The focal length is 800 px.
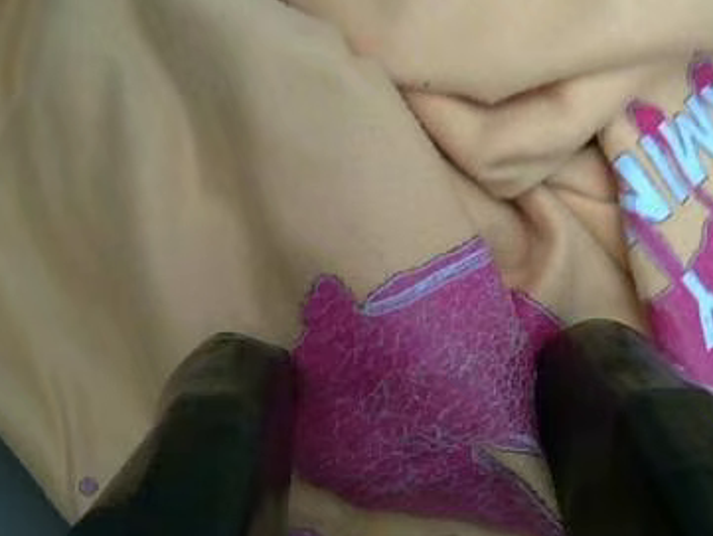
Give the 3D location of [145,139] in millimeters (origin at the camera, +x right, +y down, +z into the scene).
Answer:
(-28, -17, 107)

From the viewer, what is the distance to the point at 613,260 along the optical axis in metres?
0.10

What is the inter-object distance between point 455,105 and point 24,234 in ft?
0.21

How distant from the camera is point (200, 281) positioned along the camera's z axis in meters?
0.10

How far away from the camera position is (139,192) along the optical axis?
106 mm

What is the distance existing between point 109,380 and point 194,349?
18 millimetres

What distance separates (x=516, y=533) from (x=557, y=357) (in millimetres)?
24

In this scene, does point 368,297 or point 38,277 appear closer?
point 368,297

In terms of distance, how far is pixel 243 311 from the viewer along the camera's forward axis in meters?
0.10

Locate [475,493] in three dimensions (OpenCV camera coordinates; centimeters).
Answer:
(1.4, 2.7, 9.7)

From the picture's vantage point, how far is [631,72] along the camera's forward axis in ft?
0.33

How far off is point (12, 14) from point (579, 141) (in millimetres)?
85

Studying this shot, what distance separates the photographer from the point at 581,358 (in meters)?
0.10

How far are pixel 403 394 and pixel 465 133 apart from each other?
0.03 metres

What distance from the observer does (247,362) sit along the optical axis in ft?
0.31

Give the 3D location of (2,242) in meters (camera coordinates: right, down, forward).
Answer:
(-0.052, -0.004, 0.118)

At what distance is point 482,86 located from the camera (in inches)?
3.88

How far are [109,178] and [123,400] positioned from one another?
0.03m

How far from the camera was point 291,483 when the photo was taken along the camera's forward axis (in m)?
0.10
